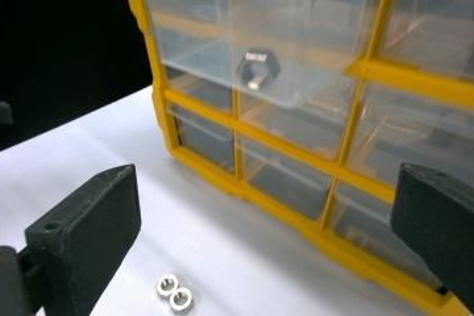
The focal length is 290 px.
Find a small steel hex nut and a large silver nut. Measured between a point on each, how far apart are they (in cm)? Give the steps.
Small steel hex nut: at (257, 57), depth ≈ 14.7 cm
Large silver nut: at (182, 300), depth ≈ 28.5 cm
Difference across the image ≈ 20.6 cm
Depth difference = 28.5 - 14.7 = 13.8 cm
Distance = √(difference across the image² + depth difference²) = √(20.6² + 13.8²) = 24.8 cm
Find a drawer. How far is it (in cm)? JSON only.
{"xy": [416, 131], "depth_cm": 19.4}
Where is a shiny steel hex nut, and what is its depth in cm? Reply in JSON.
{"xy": [167, 283], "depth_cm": 29.6}
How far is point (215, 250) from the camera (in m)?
0.323
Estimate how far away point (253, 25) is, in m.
0.138
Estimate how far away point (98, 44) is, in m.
1.359
